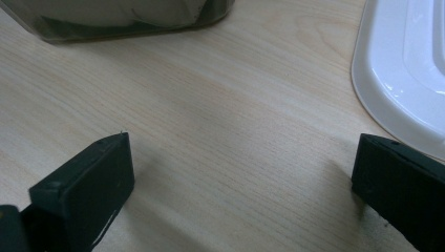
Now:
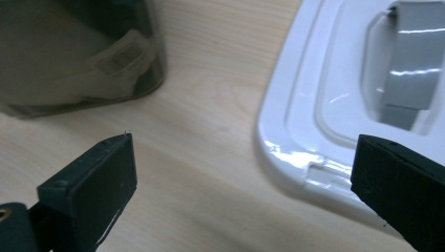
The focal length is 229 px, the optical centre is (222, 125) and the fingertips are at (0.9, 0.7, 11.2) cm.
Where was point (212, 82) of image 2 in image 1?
[291, 17]
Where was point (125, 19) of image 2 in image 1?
out of view
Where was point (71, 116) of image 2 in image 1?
[116, 44]
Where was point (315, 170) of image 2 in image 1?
out of view
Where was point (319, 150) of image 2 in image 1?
out of view
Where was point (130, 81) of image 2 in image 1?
[198, 3]
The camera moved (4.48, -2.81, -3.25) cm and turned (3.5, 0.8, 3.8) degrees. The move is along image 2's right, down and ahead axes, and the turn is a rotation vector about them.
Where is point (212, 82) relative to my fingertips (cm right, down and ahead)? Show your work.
Same point in image 1: (291, 17)
Lens distortion: small
With the camera's turn undone = (291, 17) rotated by (-3.5, -0.8, -3.8) degrees = (279, 30)
Parallax in x = 279 − 212 = 67 px
Pixels from centre = 279 − 222 = 57 px
Depth = (focal length × move right − pixels from centre × move ahead) ÷ parallax = (229 × 4.48 − 57 × (-3.25)) ÷ 67 = (1025.92 − (-185.25)) ÷ 67 = 1211.17 ÷ 67 = 18.1 cm
Right of the camera = (x − centre x) × depth ÷ focal length = (212 − 222) × 18.1 ÷ 229 = -0.8 cm
Down from the camera = (y − centre y) × depth ÷ focal length = (82 − 125) × 18.1 ÷ 229 = -3.4 cm
Offset = (right, down, depth) − fingertips = (-0.8, -3.4, 18.1) − (0.9, 0.7, 11.2) = (-1.7, -4.1, 6.9) cm
Between the fingers? no
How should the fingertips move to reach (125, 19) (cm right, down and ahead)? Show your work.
Same point in image 1: out of view, so can't triangulate
Depth by eye ≈ 12.1 cm
Right of the camera = (x − centre x) × depth ÷ focal length = (125 − 222) × 12.1 ÷ 229 = -5.1 cm
Down from the camera = (y − centre y) × depth ÷ focal length = (19 − 125) × 12.1 ÷ 229 = -5.6 cm
Offset = (right, down, depth) − fingertips = (-5.1, -5.6, 12.1) − (0.9, 0.7, 11.2) = (-6.0, -6.3, 0.9) cm
Between the fingers? no
